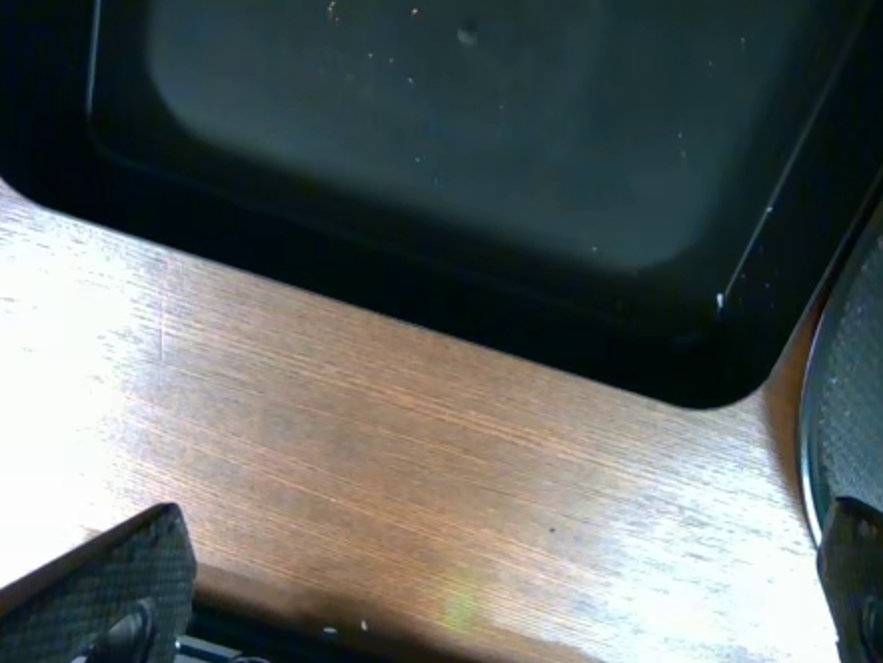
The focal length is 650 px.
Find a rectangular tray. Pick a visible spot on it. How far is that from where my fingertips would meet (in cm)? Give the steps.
Where the fingertips would meet: at (504, 537), depth: about 9.5 cm
Rectangular tray: at (542, 144), depth: about 23.3 cm
Forward = object depth - fingertip depth = 23.3 - 9.5 = 13.8 cm
Right of the fingertips: about 1.2 cm
Down from the fingertips: about -9.2 cm
Straight-line distance = sqrt(forward^2 + right^2 + down^2) = sqrt(13.8^2 + 1.2^2 + (-9.2)^2) = 16.6 cm
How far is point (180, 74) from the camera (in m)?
0.228
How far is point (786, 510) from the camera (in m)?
0.291
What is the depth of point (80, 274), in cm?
25.8
